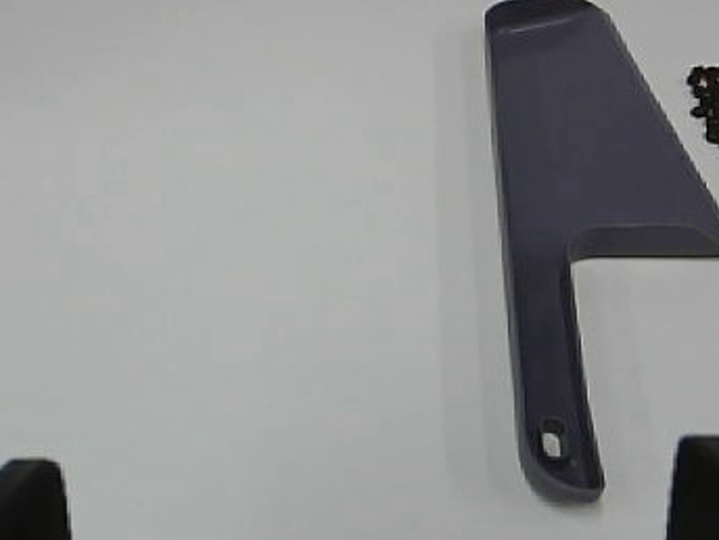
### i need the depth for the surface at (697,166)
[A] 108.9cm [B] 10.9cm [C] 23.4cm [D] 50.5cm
[D]

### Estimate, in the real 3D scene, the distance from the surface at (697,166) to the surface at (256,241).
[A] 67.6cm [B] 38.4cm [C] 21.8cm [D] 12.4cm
[C]

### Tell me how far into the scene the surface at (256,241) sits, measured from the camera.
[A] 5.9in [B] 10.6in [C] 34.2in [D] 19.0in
[D]

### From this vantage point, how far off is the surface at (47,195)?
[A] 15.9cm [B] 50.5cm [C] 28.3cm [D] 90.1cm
[B]

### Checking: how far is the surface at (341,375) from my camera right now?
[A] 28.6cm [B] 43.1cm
[B]

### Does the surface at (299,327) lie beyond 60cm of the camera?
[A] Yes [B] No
[B]

